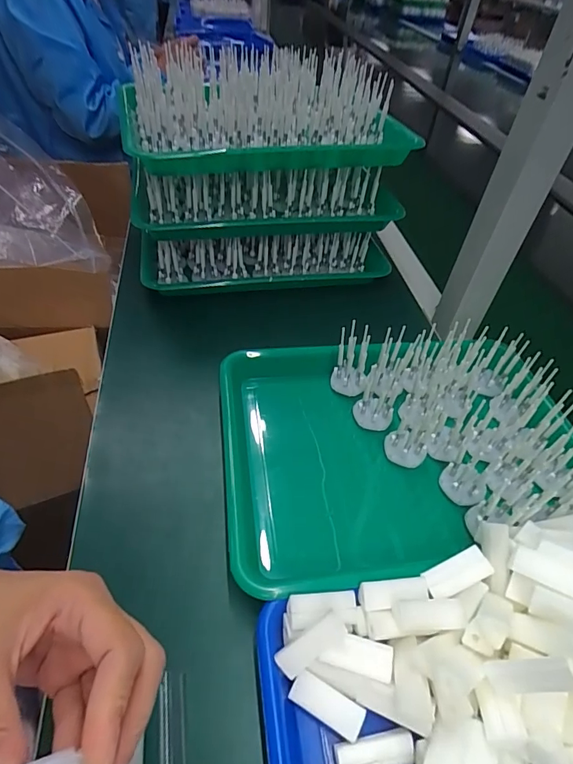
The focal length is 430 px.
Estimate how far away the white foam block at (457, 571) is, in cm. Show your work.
Endpoints: (428, 590), (486, 558)
Physical size ≈ 4.6 cm
Size in pixels = √((486 - 428)² + (590 - 558)²) = 66 px
Depth = focal length · physical size / size in pixels = 430 · 4.6 / 66 = 30.0 cm
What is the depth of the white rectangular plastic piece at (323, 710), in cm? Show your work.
Endpoints: (293, 682), (361, 729)
Physical size ≈ 5.0 cm
Size in pixels = √((361 - 293)² + (729 - 682)²) = 83 px
Depth = focal length · physical size / size in pixels = 430 · 5.0 / 83 = 25.9 cm
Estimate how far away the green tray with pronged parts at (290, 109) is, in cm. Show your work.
Endpoints: (122, 140), (424, 140)
Physical size ≈ 36.8 cm
Size in pixels = 424 - 122 = 302 px
Depth = focal length · physical size / size in pixels = 430 · 36.8 / 302 = 52.4 cm
